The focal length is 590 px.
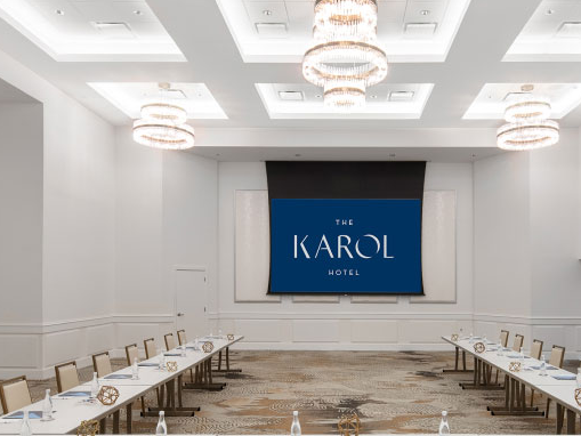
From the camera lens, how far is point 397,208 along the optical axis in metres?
14.5

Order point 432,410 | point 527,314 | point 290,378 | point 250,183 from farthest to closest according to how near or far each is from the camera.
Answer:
point 250,183
point 527,314
point 290,378
point 432,410

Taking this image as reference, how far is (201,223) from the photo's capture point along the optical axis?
14.5 metres

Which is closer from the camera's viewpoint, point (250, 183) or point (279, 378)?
point (279, 378)

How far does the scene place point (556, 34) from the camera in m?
8.46

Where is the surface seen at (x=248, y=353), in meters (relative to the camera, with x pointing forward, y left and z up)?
(13.92, 0.95, -3.16)

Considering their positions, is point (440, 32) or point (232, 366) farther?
point (232, 366)

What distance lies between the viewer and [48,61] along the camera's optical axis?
30.8 feet

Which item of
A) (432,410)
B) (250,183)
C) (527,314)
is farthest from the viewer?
(250,183)

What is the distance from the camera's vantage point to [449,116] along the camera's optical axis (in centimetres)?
1189

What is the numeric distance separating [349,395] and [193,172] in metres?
7.32

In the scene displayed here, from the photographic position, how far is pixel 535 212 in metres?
12.7

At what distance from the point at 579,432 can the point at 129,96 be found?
10162 mm

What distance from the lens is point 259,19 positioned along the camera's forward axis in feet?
27.4

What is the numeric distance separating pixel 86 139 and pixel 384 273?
7.30 meters

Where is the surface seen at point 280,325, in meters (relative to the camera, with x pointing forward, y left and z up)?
(14.54, 0.22, -2.64)

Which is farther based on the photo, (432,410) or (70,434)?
(432,410)

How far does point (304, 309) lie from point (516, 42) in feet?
27.0

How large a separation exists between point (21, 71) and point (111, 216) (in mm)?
4466

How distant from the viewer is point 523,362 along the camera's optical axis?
25.0 ft

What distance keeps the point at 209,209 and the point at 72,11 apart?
690 cm

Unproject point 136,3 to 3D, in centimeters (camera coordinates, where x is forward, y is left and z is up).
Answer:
(802, 197, 278)

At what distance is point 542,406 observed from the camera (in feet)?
26.5
